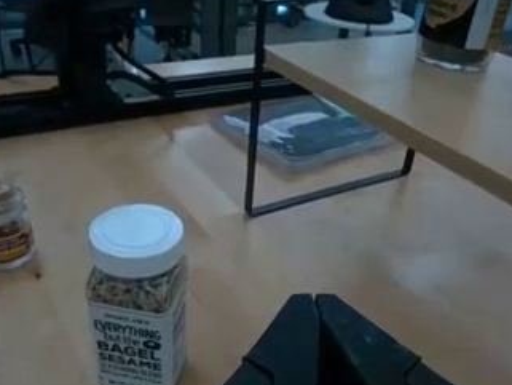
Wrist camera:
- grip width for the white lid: 4.2 cm
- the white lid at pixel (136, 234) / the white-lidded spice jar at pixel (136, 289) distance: 2.6 cm
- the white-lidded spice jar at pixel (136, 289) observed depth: 24.3 cm
